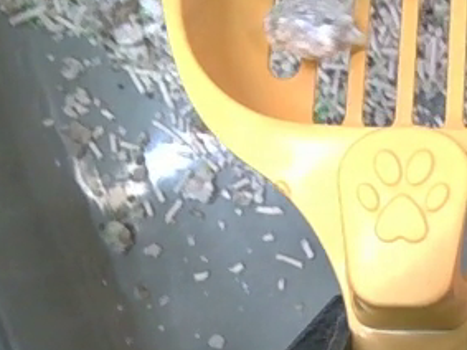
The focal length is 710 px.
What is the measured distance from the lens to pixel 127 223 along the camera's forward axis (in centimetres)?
24.0

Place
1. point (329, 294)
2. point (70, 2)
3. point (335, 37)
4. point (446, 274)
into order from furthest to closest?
point (70, 2) → point (329, 294) → point (335, 37) → point (446, 274)

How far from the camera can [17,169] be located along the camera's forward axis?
0.759ft

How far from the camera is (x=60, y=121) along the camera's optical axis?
9.68 inches

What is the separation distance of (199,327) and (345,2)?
123 mm

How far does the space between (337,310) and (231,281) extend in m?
0.106

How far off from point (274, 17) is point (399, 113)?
3.4 cm

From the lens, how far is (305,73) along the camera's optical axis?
0.500 feet

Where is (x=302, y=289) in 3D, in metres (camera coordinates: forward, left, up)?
(0.229, -0.023, -0.037)

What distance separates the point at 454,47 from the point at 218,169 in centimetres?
10.9

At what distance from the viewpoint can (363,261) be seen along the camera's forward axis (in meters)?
0.110

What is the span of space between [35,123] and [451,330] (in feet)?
0.551

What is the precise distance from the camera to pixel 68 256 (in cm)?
23.5

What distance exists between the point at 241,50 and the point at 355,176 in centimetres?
5.0

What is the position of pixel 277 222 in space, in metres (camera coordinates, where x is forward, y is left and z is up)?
(0.232, -0.015, -0.015)

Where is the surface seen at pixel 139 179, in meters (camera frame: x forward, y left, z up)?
(0.241, 0.028, -0.002)

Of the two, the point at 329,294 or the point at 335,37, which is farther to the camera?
the point at 329,294

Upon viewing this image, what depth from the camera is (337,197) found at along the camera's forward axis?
0.123 metres

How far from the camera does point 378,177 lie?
11.2 cm

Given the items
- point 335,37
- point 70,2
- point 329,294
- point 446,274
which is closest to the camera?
point 446,274

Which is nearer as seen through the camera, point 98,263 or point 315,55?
point 315,55

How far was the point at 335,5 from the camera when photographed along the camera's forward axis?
0.502 feet
